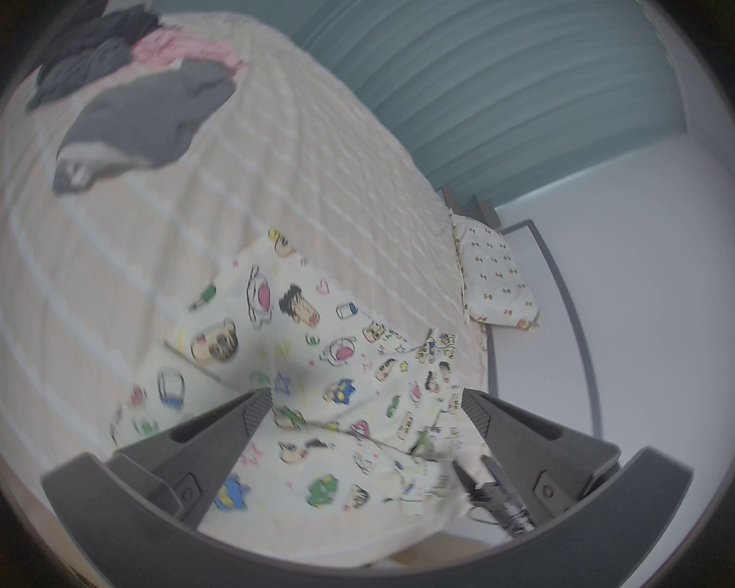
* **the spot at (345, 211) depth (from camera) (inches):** 16
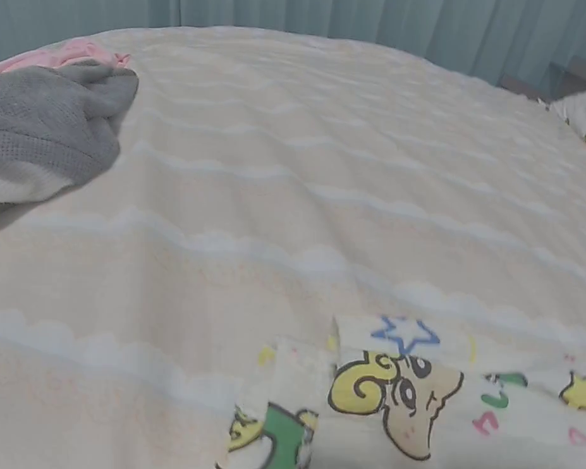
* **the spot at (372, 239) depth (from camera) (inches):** 7
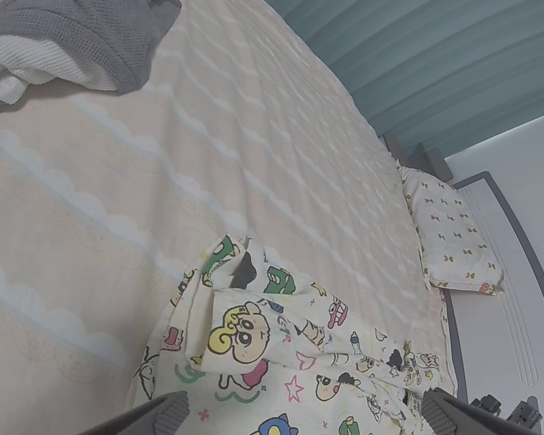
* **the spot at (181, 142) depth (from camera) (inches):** 10
